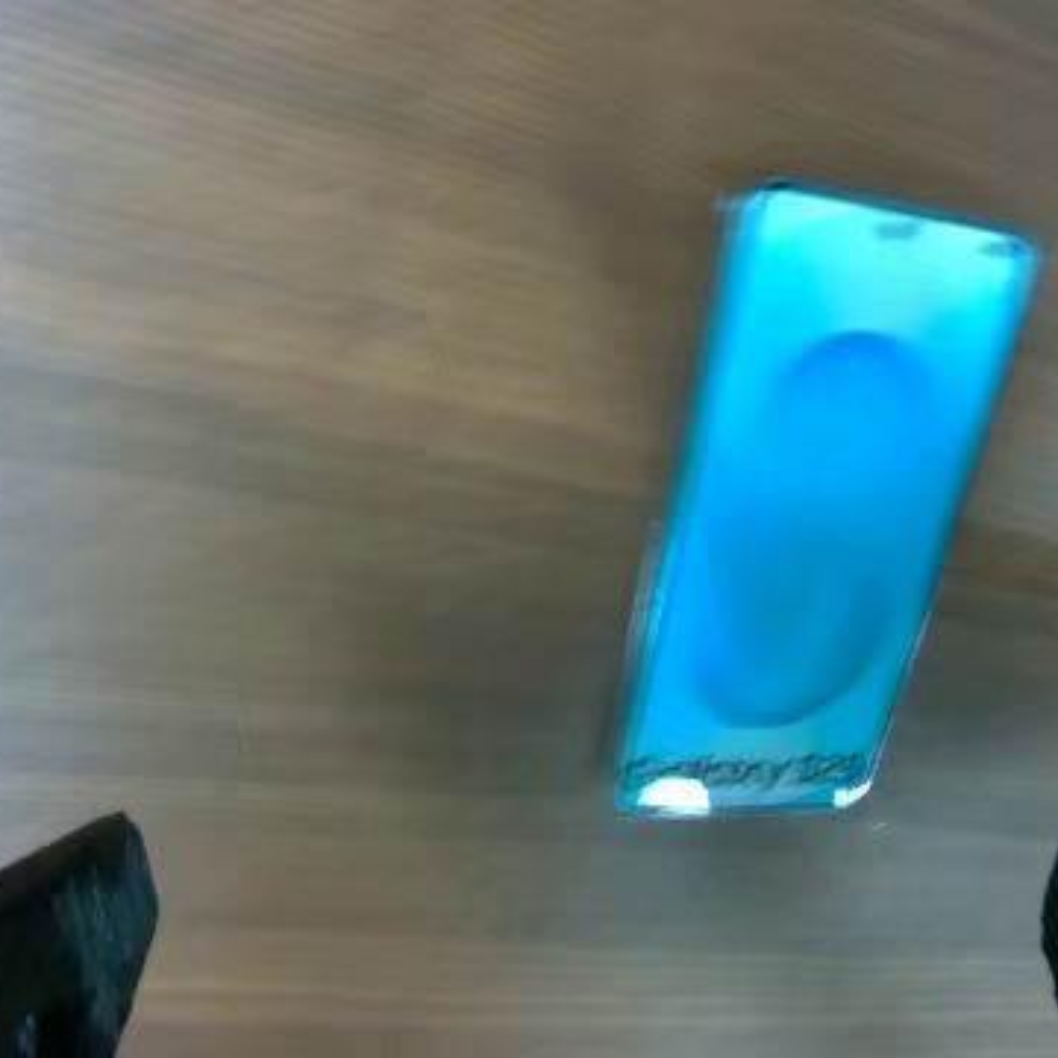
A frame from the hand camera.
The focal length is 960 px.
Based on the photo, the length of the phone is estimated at 14.4 centimetres.
